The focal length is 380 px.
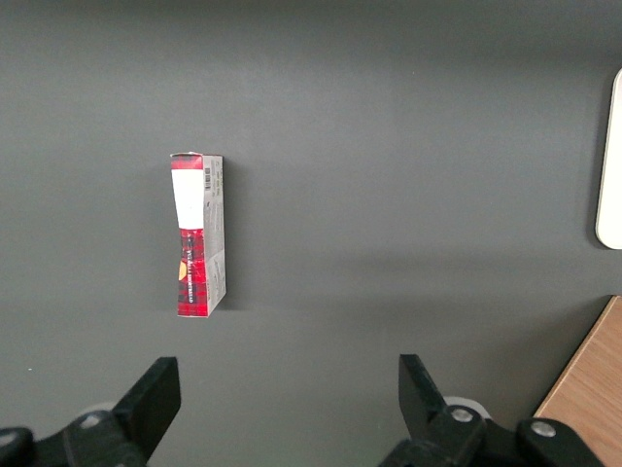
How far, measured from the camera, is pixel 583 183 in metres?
0.539

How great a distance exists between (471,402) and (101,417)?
61.1cm

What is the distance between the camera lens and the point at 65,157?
530 mm

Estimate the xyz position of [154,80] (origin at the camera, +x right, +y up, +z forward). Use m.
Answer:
(-0.218, 0.216, 0.511)

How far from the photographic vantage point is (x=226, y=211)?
0.547 metres

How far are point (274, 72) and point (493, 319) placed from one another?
1.592 feet

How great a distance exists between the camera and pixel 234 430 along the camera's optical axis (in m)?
0.616

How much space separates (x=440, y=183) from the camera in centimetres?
53.9

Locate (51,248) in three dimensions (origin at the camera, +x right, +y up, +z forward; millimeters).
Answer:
(-388, -15, 556)

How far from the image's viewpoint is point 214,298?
505mm

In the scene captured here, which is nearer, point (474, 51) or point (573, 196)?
point (474, 51)

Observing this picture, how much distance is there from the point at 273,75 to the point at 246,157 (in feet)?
0.381

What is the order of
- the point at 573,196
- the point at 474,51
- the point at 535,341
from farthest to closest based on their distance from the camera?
the point at 535,341, the point at 573,196, the point at 474,51

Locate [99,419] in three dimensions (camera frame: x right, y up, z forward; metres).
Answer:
(-0.056, -0.047, 0.097)

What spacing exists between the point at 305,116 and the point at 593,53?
39.7 cm

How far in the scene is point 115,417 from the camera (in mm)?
99

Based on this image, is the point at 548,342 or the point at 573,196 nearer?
the point at 573,196

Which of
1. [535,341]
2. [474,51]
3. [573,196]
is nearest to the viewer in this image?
[474,51]

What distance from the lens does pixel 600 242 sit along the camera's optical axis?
557 mm

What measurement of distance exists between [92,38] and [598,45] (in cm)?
67.8

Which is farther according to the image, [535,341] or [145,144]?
[535,341]

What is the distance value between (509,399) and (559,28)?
1.809 ft

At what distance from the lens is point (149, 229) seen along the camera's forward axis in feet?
1.808
